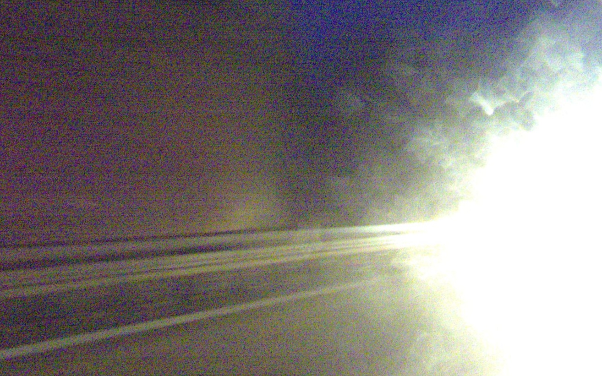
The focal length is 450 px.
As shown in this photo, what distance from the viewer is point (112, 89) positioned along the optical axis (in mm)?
6437

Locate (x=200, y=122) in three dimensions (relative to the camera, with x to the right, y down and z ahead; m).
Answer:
(-1.68, -1.07, 7.55)

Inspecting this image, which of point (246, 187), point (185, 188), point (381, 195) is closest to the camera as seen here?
point (185, 188)

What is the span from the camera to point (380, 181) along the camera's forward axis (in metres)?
18.3

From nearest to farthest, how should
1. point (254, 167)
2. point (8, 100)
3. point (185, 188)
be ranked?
point (8, 100), point (185, 188), point (254, 167)

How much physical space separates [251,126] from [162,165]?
2.42 m

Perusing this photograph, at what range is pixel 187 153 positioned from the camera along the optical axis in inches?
289

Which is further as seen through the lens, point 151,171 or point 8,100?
point 151,171

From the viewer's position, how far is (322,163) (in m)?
15.6

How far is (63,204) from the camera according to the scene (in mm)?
5852

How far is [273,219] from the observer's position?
10.6 meters

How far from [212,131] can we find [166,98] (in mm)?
947

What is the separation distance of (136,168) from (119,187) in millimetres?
389

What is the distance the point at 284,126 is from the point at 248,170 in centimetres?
603

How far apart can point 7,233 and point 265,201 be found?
18.6 feet

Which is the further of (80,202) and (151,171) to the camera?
(151,171)

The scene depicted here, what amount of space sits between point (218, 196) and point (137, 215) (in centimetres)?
156

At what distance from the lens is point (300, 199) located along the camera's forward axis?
14.8 metres

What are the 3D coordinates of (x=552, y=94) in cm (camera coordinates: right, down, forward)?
(2954, -1062, 5721)

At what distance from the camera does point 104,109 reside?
20.8 feet

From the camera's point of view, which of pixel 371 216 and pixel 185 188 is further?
pixel 371 216

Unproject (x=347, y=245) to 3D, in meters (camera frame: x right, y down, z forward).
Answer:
(0.92, 1.13, 9.35)

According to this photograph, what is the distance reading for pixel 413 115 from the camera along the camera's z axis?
20.4 metres
